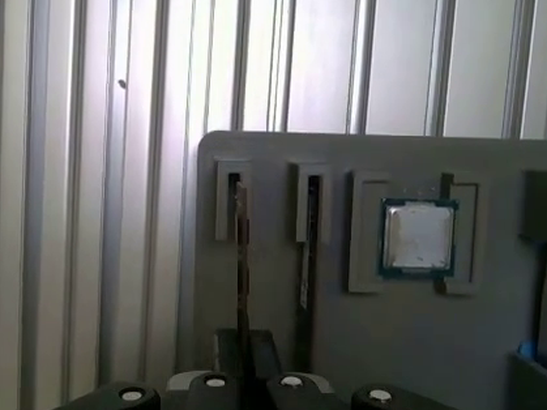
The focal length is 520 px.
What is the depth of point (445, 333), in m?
0.257
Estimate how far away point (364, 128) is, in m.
0.254
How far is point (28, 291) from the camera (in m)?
0.262
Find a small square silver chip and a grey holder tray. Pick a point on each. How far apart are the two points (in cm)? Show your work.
Small square silver chip: at (419, 235), depth ≈ 24.1 cm
Grey holder tray: at (414, 341), depth ≈ 25.8 cm
Difference in the image plane ≈ 5.4 cm
Depth difference = 25.8 - 24.1 = 1.7 cm
Straight-line distance = √(difference in the image plane² + depth difference²) = √(5.4² + 1.7²) = 5.7 cm
